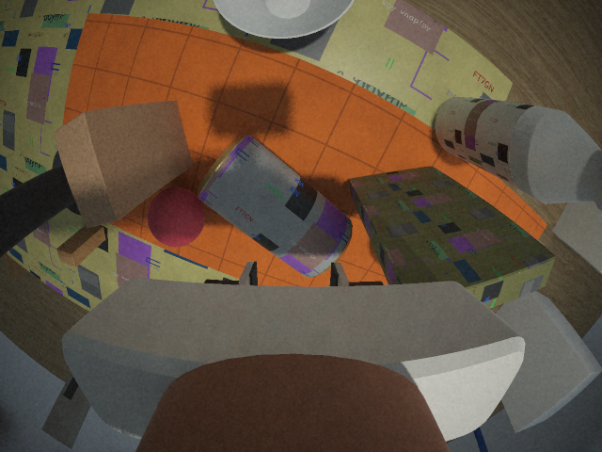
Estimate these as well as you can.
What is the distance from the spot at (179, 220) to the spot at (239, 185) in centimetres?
7.1
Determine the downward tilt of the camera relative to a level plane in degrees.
63
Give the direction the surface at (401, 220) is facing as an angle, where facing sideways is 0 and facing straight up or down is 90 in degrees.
0
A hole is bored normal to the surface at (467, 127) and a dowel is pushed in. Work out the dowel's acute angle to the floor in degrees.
0
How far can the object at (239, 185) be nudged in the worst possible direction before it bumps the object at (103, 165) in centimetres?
2.3
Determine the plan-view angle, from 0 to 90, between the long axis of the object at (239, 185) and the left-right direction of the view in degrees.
41
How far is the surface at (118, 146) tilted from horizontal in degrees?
90
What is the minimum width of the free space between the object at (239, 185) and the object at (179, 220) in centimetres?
1.3
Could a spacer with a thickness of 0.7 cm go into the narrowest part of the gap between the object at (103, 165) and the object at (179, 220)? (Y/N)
Y
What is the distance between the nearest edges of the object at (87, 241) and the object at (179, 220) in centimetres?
10.8
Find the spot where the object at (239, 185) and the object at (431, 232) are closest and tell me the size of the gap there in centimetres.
1.0
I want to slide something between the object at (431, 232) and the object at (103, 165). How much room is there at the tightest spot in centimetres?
15.0
